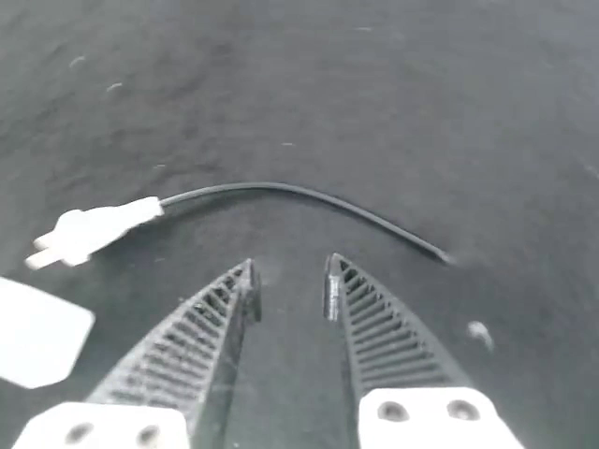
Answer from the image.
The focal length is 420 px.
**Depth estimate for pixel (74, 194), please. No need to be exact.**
7 in

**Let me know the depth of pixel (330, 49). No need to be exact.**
8 in

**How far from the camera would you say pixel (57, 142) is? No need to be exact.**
8 in

